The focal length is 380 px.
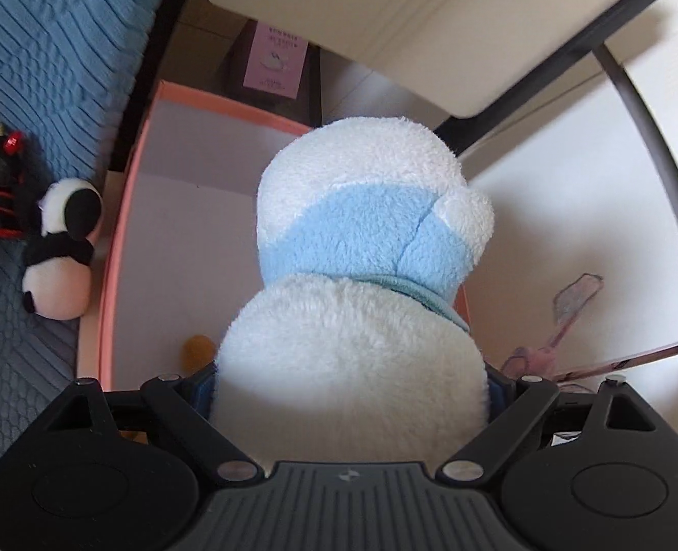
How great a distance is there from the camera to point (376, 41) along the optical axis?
23.4cm

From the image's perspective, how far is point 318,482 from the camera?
61 millimetres

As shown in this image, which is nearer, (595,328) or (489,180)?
(595,328)

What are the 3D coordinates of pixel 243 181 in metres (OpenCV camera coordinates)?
(-0.086, -0.084, 0.331)

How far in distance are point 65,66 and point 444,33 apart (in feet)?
0.80

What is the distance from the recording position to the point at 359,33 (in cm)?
22.7

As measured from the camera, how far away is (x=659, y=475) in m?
0.05

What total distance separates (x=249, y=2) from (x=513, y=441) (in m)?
0.26

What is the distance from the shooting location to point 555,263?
0.36m

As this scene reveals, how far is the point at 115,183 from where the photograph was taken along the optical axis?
0.924 ft

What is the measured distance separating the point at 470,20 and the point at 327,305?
23.6 cm

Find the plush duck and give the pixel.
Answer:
[366, 273]

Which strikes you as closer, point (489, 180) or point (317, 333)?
point (317, 333)

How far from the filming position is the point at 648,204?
28.2cm

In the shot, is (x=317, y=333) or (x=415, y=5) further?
(x=415, y=5)

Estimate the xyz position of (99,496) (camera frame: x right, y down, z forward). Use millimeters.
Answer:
(-44, 39, 51)

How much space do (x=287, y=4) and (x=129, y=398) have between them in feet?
0.78

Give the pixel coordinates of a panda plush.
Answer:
[61, 247]

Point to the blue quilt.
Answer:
(18,47)

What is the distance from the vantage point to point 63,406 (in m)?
0.08

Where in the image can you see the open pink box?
(119, 233)
